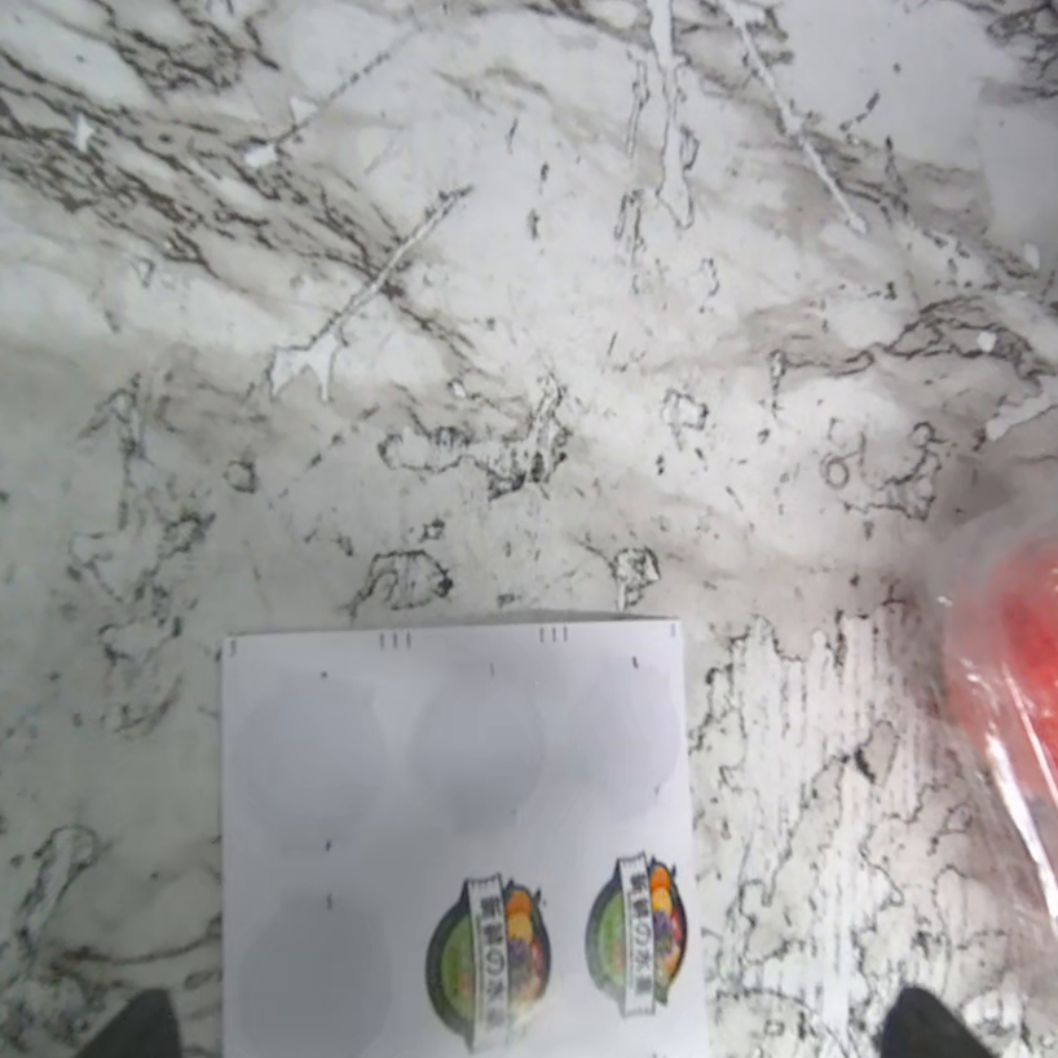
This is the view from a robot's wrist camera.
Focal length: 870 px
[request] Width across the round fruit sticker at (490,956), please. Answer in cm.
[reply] 1.9 cm
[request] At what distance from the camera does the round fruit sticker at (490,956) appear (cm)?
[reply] 12.9 cm
